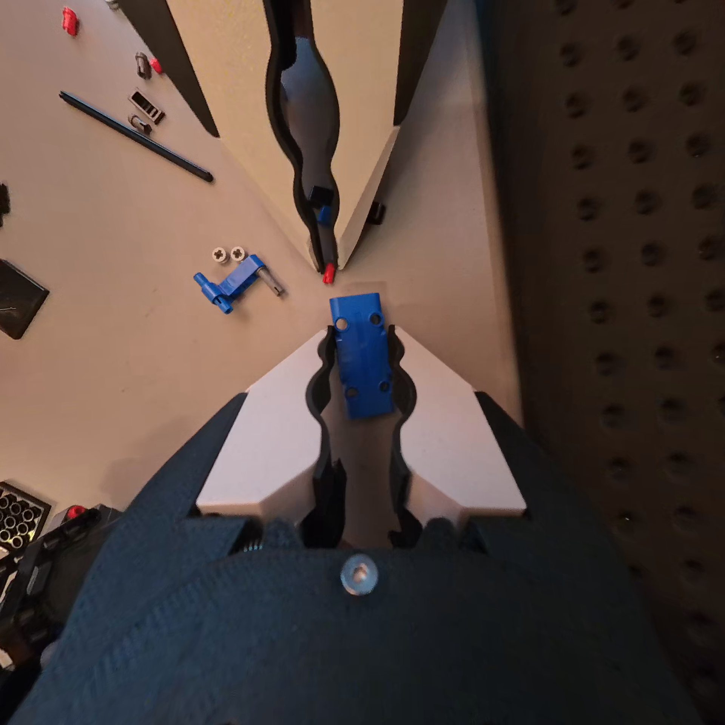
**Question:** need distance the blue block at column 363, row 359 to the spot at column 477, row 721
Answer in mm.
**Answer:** The vector from the blue block at column 363, row 359 to the spot at column 477, row 721 has a length of 114 millimetres.

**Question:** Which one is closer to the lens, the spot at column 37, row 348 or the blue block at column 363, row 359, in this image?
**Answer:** Between the spot at column 37, row 348 and the blue block at column 363, row 359, the one that comes first in depth is the blue block at column 363, row 359.

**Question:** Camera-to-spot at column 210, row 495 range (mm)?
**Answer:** From the viewpoint of this photo, the spot at column 210, row 495 is 65 millimetres away.

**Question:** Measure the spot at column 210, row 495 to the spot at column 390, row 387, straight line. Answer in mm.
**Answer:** distance from the spot at column 210, row 495 to the spot at column 390, row 387 is roughly 92 millimetres

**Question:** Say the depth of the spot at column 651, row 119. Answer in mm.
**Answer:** The distance from the camera to the spot at column 651, row 119 comes out to 125 millimetres.

